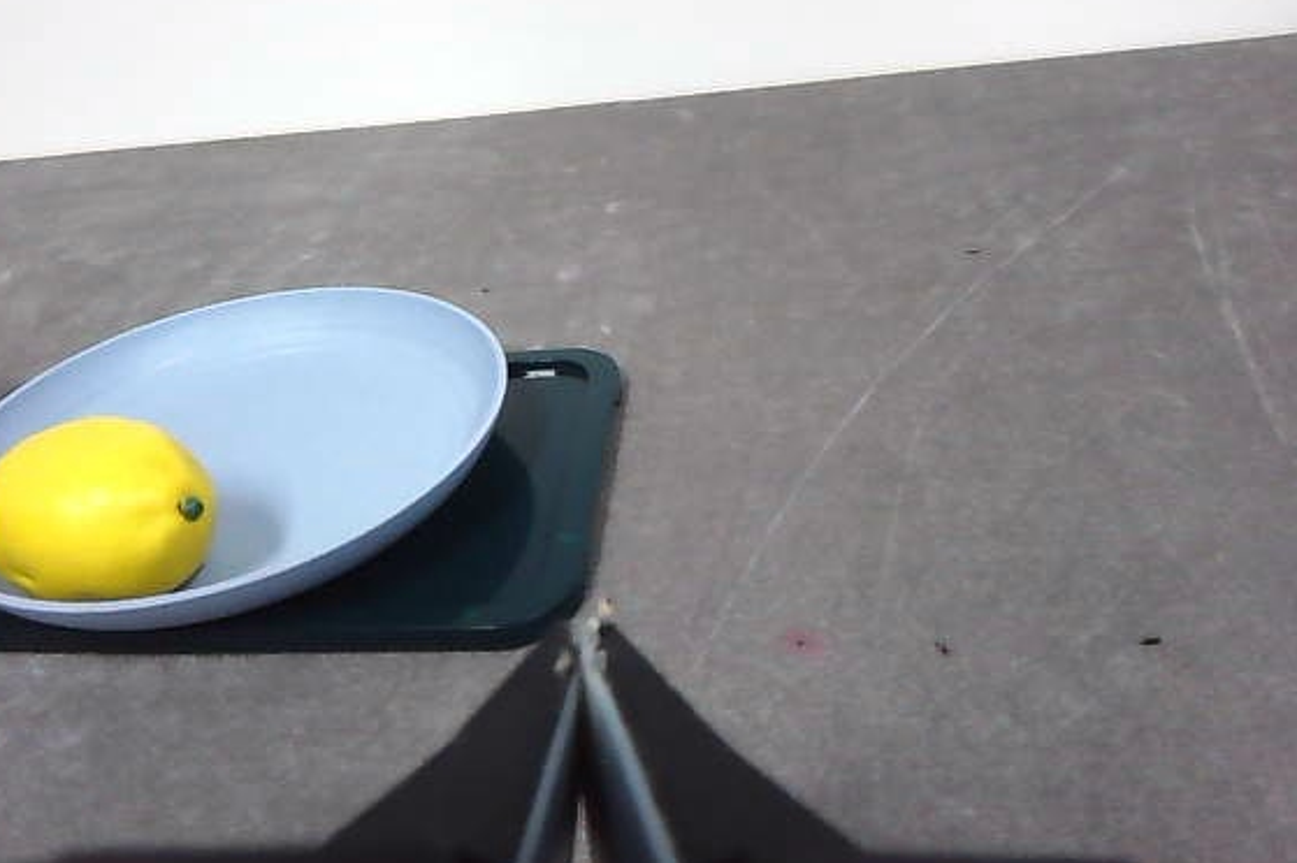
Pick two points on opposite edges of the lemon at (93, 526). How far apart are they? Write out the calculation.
Physical span ≈ 5.6 cm
Endpoints: (93, 416), (93, 597)
Apparent span = 597 - 416 = 181 px
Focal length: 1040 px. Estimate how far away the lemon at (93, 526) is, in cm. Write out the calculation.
Depth = focal length · physical span / apparent span = 1040 · 5.6 / 181 = 32.2 cm
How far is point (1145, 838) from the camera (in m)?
0.232
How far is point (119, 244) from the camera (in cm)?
60.9
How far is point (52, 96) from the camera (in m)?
0.754
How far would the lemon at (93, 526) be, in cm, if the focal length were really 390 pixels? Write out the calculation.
Depth = focal length · physical span / apparent span = 390 · 5.6 / 181 = 12.1 cm
